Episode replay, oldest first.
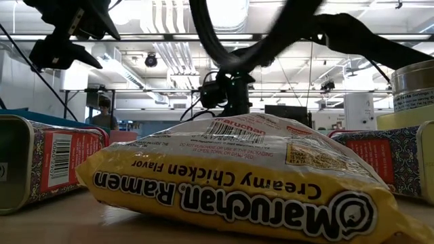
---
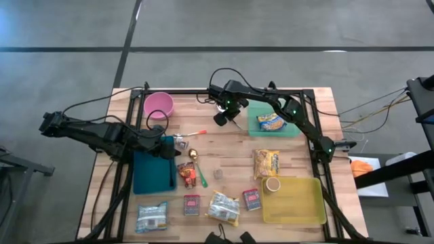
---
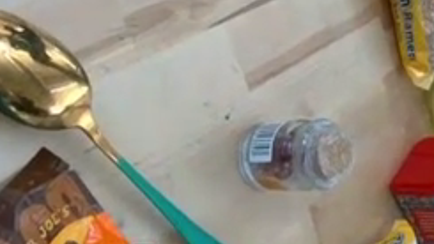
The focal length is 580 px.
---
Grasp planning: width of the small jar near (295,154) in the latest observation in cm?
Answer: 3.8
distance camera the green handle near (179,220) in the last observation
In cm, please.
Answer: 29.6
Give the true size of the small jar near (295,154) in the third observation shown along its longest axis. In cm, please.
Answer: 6.5
